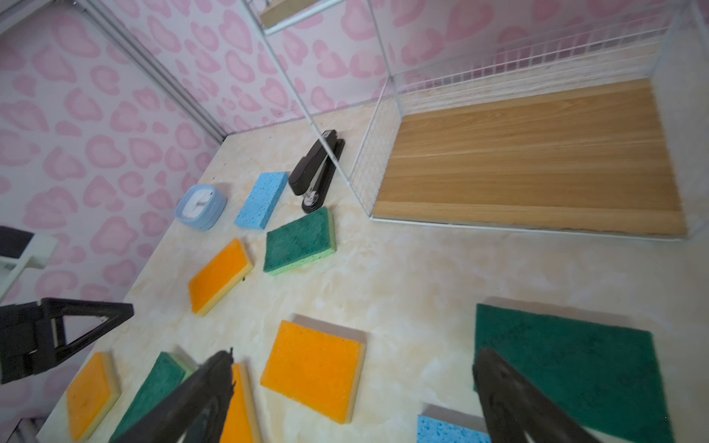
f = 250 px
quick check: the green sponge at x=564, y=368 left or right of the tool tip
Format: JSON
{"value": "right"}
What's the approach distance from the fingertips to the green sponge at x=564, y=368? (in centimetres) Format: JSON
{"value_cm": 5.9}
